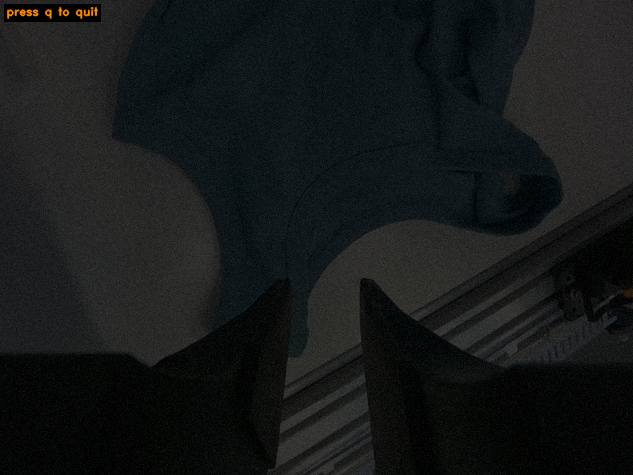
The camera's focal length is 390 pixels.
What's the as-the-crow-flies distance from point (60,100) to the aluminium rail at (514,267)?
about 39.8 cm
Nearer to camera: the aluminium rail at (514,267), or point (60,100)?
point (60,100)
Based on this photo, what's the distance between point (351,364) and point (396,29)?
about 26.6 cm
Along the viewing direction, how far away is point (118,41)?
about 22.7 cm
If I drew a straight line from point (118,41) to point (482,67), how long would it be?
about 24.5 cm
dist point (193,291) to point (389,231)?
about 16.2 cm
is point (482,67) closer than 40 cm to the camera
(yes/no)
yes
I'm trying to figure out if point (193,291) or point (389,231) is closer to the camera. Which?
point (193,291)
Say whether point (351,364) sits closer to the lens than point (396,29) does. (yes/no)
no
